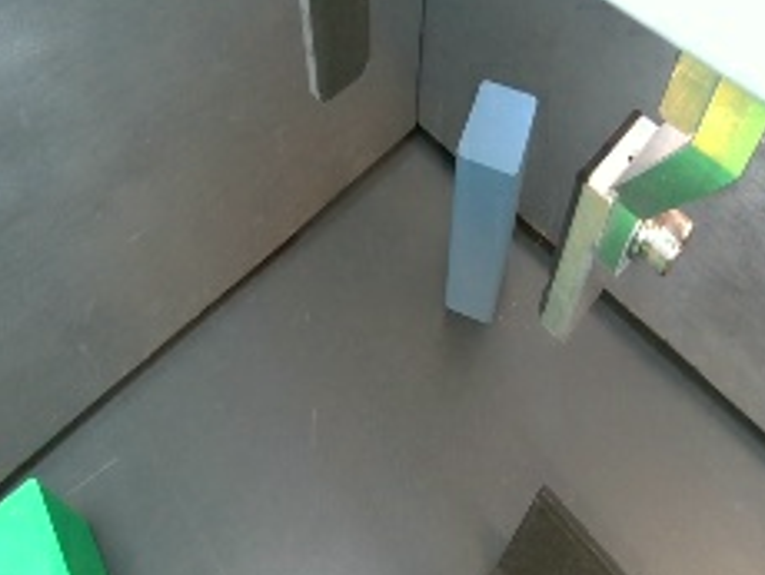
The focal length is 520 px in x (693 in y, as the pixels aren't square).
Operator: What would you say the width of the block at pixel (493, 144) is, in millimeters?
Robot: 31 mm
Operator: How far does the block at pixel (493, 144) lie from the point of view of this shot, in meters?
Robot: 0.266 m
